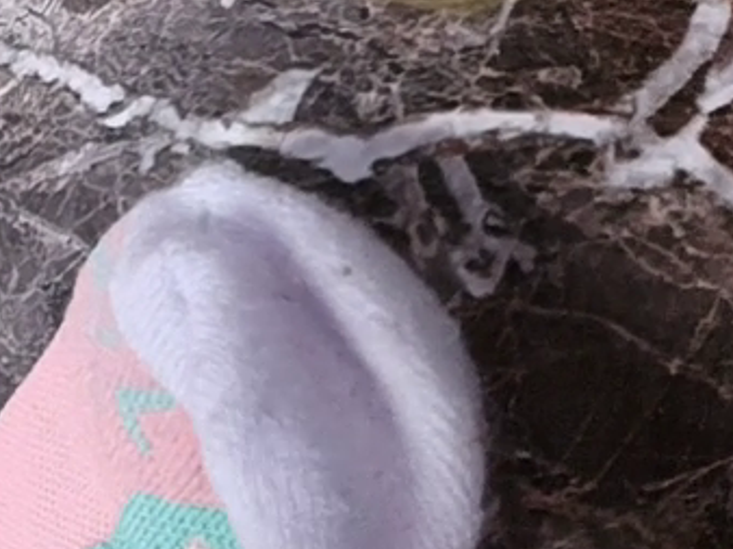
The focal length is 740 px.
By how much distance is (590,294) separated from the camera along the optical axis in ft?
0.300

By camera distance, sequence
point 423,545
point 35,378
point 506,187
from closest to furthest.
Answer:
1. point 423,545
2. point 506,187
3. point 35,378

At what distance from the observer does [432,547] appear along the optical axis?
0.073 metres

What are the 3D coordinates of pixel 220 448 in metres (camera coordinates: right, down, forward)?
(-0.016, 0.019, 0.080)

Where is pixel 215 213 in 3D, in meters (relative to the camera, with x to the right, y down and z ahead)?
(-0.019, -0.008, 0.095)

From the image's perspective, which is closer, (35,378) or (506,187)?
(506,187)

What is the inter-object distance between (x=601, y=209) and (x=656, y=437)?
3.0cm

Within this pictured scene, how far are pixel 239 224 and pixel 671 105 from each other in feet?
0.191

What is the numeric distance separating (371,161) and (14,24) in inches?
3.91

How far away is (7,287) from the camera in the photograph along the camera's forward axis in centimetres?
13.6

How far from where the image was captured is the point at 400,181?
0.105 metres

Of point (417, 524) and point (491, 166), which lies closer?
point (417, 524)

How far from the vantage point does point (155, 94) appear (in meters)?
0.127

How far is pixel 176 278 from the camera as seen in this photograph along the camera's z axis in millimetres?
88

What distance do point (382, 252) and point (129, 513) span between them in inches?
2.11

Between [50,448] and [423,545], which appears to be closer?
[423,545]

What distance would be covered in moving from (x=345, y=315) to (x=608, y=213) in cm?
3.6

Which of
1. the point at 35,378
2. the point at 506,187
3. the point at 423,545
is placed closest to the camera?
the point at 423,545

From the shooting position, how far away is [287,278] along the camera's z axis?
3.45 inches

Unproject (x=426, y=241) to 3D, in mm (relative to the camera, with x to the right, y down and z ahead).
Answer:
(8, -4, 102)

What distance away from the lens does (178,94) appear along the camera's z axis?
0.408 ft

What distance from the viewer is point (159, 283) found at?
0.294 feet
